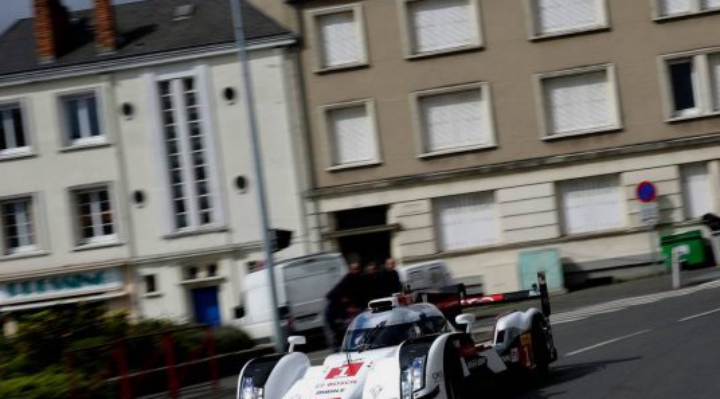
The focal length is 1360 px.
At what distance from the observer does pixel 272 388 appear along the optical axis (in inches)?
481

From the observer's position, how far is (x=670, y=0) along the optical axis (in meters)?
38.5

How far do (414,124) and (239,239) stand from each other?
6220 millimetres

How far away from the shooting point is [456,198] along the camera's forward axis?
39.2m

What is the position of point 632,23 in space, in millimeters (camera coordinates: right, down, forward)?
(7672, -4963, 38440)

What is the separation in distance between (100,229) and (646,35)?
17147 mm

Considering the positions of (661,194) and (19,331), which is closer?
(19,331)

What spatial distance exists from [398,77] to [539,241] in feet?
20.3

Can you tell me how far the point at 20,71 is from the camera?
40973 mm

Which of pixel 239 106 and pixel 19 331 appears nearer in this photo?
pixel 19 331

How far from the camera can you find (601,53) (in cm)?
3856

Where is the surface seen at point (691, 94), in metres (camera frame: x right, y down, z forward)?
(9.42, -2.98, 38.75)

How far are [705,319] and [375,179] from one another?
807 inches

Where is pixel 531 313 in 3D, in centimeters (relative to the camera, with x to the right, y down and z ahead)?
(184, 123, 1464)

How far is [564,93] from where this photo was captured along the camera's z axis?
128 feet

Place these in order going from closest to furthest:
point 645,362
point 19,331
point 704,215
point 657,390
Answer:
point 657,390, point 645,362, point 19,331, point 704,215

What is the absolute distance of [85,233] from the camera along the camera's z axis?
41.5 m

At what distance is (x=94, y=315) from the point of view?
23.9 m

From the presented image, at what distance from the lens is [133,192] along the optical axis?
4081cm

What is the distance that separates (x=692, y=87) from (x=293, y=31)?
11.5 metres

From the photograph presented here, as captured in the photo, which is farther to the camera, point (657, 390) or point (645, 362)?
point (645, 362)

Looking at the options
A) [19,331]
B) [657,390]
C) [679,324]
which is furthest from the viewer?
[19,331]

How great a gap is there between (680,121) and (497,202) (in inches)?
221
